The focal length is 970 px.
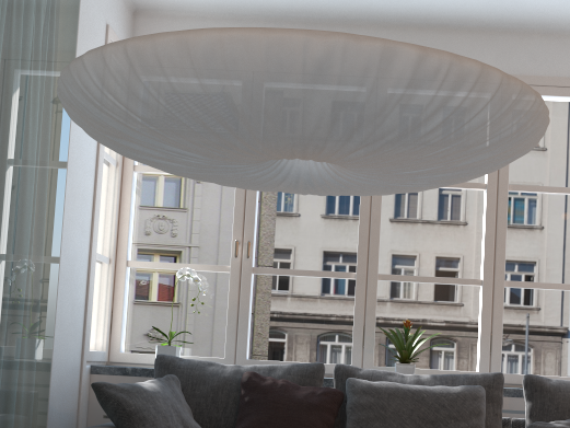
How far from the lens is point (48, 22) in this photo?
417 cm

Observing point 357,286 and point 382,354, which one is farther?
point 382,354

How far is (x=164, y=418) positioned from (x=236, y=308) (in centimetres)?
117

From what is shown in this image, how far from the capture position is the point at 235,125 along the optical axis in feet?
8.32

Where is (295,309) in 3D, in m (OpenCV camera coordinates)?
(0.71, 6.12, 61.91)

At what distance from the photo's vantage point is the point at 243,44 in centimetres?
231

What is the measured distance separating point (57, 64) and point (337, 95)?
2.25 m

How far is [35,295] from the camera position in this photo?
4.10m

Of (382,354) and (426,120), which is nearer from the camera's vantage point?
(426,120)

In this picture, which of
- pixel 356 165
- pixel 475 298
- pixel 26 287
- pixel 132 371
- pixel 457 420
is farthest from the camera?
pixel 475 298

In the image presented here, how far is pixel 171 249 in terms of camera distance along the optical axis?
2511 inches

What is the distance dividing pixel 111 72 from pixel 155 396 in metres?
2.11

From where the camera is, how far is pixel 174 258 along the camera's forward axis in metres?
63.6

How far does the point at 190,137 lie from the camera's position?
2.67m

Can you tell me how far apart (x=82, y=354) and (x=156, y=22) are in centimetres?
193

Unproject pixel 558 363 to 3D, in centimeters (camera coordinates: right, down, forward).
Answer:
(1600, 874, 5529)

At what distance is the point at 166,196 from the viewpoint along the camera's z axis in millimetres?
64405

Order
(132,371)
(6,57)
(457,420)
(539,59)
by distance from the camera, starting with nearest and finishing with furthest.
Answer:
(6,57)
(457,420)
(132,371)
(539,59)

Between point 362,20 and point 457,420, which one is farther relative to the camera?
point 362,20

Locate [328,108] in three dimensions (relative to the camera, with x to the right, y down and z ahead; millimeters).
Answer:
(109, -258, 2416)

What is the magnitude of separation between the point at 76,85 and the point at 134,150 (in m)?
0.33

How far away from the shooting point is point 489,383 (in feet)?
14.8

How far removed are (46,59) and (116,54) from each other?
180cm
